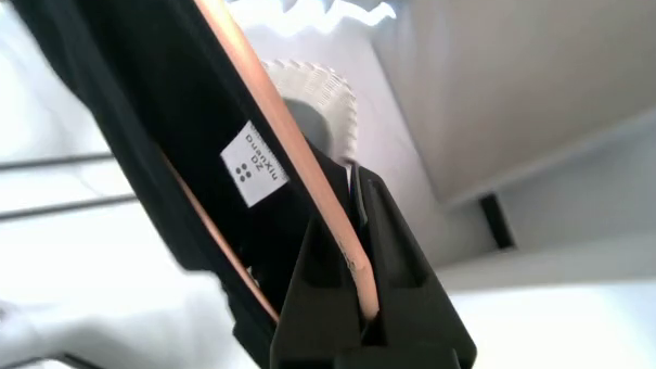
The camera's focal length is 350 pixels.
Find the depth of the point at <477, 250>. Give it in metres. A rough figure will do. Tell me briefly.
1.40 m.

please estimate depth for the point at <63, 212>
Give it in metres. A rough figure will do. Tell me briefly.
Around 0.95 m.

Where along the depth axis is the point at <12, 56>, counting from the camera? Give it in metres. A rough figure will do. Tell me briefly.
1.02 m, roughly.

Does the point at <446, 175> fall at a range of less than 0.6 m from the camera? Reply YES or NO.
NO

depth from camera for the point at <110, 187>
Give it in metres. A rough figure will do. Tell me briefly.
Approximately 1.01 m.

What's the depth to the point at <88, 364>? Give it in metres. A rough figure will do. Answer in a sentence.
Its depth is about 0.86 m.

